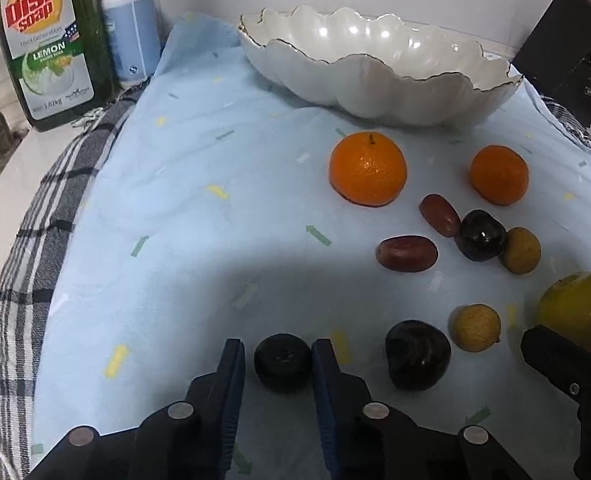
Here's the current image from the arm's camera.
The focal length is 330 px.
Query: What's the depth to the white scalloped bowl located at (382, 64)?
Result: 0.184 meters
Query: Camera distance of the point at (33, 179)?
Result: 0.213 meters
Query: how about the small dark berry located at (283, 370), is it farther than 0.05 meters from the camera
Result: yes
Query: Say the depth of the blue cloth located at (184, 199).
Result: 0.187 meters
